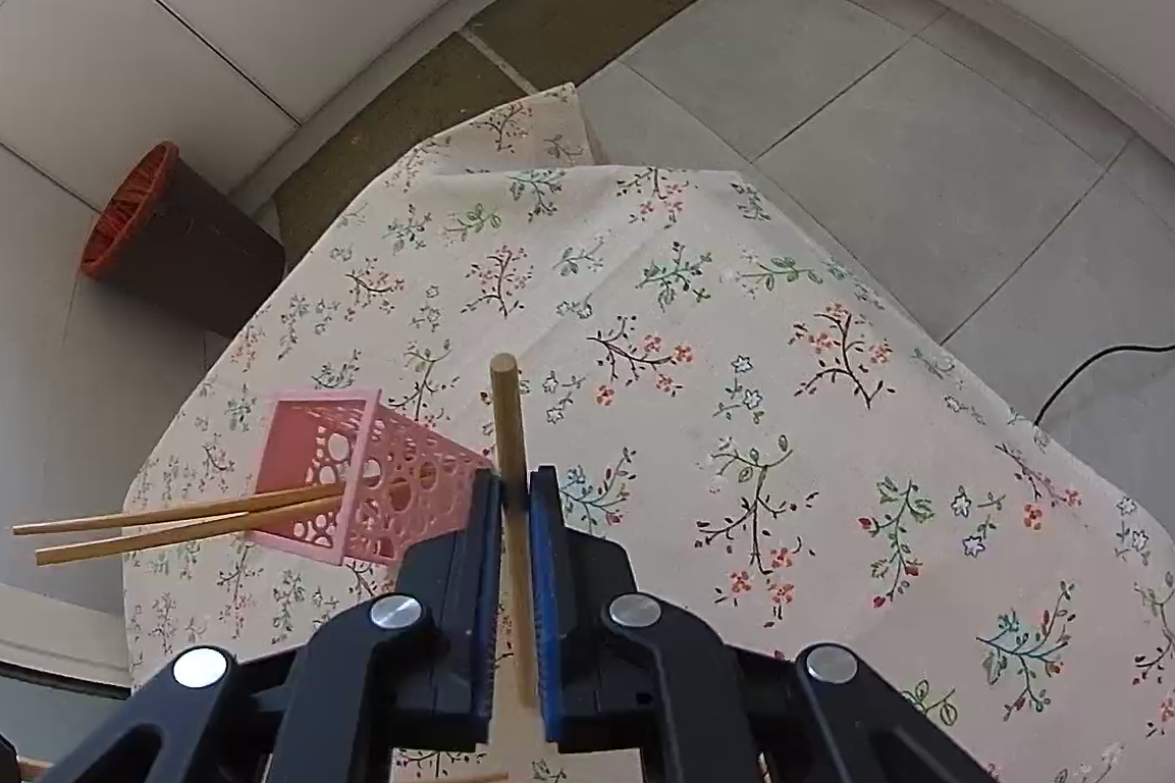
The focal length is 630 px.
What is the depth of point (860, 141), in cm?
59.1
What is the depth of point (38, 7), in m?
0.716
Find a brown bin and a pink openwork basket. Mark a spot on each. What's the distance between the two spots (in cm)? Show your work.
Brown bin: pixel (171, 240), depth ≈ 86.7 cm
Pink openwork basket: pixel (404, 479), depth ≈ 28.0 cm
Gap across the image ≈ 52.9 cm
Depth gap = 86.7 − 28.0 = 58.7 cm
Straight-line distance = √(gap across the image² + depth gap²) = √(52.9² + 58.7²) = 79.0 cm
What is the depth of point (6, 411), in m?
0.616
